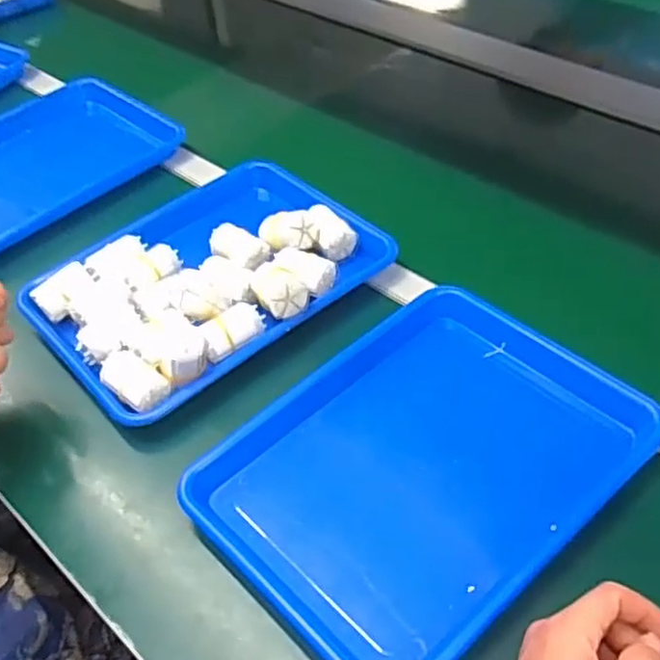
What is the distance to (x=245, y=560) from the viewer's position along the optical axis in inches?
20.21

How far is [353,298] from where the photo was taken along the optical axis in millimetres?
726

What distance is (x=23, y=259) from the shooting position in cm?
84.1

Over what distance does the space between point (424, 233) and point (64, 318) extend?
1.737ft

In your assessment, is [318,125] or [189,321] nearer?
[189,321]

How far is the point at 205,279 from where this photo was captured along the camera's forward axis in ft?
2.287

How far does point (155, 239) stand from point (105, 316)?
0.118 m

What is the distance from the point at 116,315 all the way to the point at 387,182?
48.7 cm

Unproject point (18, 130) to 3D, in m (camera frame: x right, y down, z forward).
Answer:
(-0.436, -0.273, 1.010)

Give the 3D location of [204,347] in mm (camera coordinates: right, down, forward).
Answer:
(-111, 17, 619)

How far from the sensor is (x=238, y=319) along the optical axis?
65.7cm

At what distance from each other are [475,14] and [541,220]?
4.377ft

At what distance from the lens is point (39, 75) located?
44.80 inches

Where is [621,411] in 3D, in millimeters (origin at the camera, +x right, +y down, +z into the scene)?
(242, 70, 587)

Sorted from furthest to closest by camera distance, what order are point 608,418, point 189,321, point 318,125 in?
point 318,125 → point 189,321 → point 608,418

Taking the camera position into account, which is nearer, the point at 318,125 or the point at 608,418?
the point at 608,418

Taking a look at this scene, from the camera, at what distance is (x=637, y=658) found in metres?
0.386

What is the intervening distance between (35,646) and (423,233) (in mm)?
724

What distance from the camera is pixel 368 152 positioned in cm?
101.7

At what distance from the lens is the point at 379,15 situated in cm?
150.2

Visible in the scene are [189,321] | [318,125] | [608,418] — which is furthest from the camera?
[318,125]

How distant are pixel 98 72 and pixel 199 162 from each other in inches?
25.95
